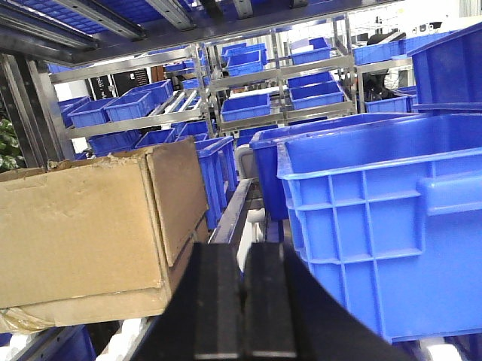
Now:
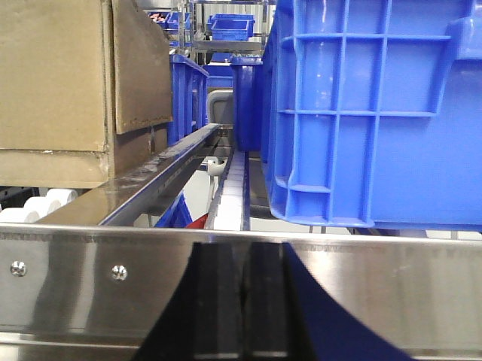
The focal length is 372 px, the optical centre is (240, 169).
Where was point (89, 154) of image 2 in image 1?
[150, 290]
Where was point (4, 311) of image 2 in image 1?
out of view
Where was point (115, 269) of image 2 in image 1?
out of view
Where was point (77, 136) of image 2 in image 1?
[139, 277]
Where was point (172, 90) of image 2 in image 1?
[204, 179]
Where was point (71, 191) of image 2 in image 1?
[140, 320]
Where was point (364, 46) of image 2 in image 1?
[353, 207]
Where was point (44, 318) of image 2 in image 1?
out of view
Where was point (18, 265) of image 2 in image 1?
out of view
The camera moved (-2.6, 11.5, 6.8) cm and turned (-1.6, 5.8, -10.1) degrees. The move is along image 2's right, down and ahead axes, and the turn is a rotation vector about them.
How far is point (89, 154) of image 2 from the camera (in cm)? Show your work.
Match in image 1: (150, 290)
Lens distortion: small
Corrected for the turn = (150, 290) rotated by (1.6, -5.8, 10.1) degrees = (90, 261)
Parallax in y = 261 - 154 = 107 px
Pixels from centre = 261 - 169 = 92 px
Depth = (focal length * move down - pixels from centre * move ahead) / parallax = (372 * 11.5 - 92 * 6.8) / 107 = (4278 - 625.6) / 107 = 3652.4 / 107 = 34.1 cm
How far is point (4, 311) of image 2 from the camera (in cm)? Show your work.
Match in image 1: out of view, so can't triangulate
Depth ~ 19.7 cm
